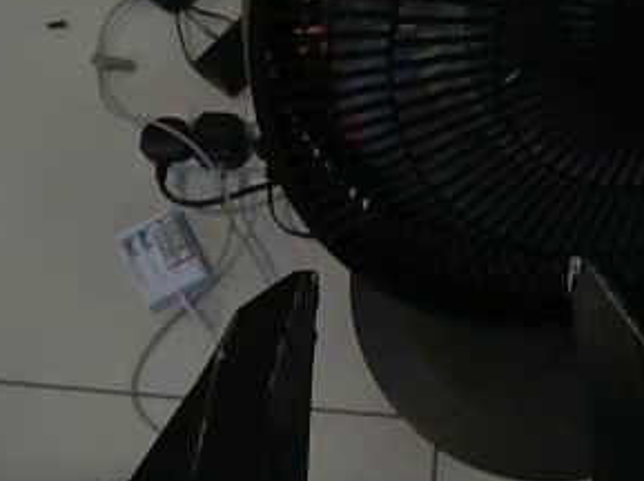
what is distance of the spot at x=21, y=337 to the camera Around 83.2 cm
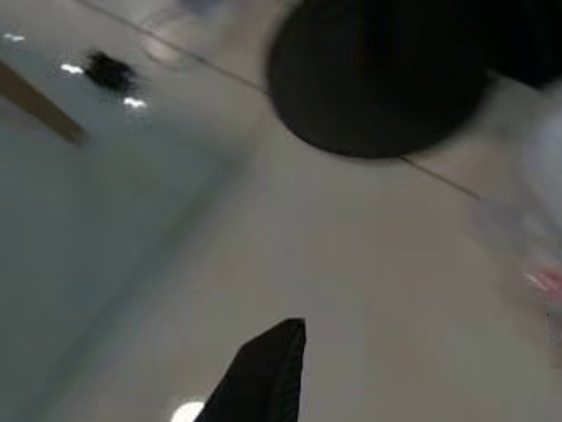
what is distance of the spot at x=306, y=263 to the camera Around 81.3 cm
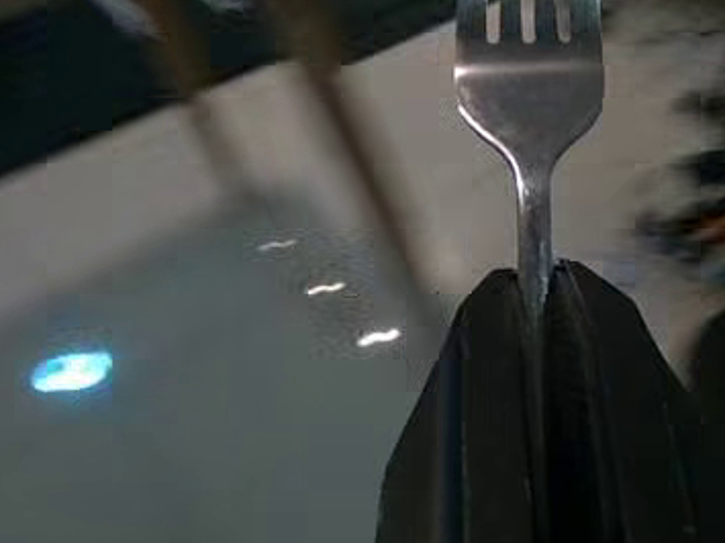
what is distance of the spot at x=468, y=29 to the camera Around 12.9 cm
